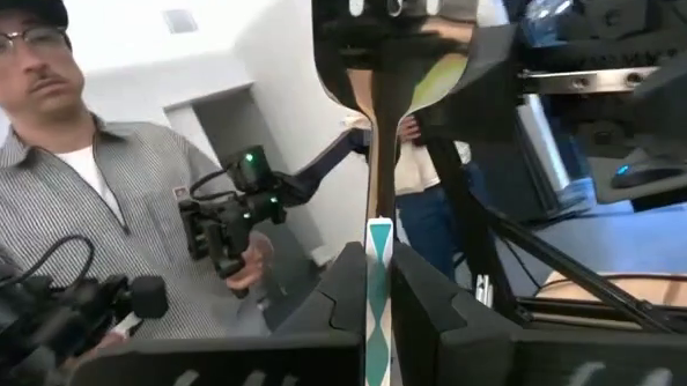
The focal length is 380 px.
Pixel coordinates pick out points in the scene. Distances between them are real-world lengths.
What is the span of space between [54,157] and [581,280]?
3.256ft

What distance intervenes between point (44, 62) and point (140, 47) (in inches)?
100.01

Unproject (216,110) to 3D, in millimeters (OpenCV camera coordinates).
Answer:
(-1131, -739, 3341)

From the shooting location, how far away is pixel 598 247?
7.550 ft

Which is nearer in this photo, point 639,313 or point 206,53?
point 639,313

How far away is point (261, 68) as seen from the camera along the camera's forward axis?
11.097ft

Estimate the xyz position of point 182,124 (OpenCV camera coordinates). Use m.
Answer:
(-1.319, -0.563, 3.055)

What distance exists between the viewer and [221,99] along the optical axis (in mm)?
3388

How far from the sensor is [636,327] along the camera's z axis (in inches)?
19.37

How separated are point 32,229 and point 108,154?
0.201 meters

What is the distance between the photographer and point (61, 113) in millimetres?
740

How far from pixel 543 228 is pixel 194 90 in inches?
118.37

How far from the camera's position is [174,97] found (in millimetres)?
2964

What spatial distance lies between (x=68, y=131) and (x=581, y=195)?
3.387m

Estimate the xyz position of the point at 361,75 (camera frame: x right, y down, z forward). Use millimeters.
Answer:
(5, -36, 114)

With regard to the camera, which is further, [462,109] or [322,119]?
[322,119]

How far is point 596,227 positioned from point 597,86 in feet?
9.493

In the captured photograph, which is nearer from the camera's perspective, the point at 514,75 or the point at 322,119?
the point at 514,75

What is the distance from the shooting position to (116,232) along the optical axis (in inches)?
29.86

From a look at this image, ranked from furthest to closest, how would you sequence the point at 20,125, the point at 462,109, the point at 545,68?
the point at 20,125, the point at 462,109, the point at 545,68

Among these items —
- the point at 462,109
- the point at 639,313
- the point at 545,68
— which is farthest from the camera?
the point at 639,313

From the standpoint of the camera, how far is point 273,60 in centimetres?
327.9

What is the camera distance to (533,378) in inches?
1.37
